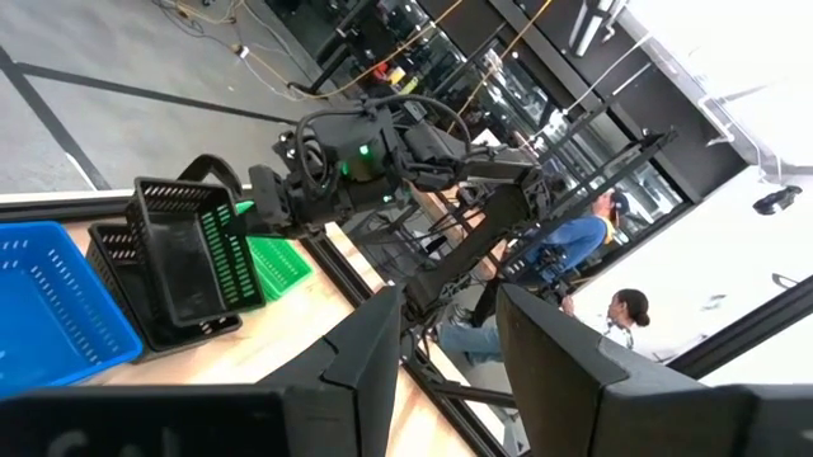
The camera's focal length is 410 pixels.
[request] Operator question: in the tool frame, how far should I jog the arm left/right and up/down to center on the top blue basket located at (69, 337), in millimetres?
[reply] Go 320 millimetres to the left and 159 millimetres down.
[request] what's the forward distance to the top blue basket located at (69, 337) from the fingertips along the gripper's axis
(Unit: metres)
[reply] About 0.216 metres, forward only.
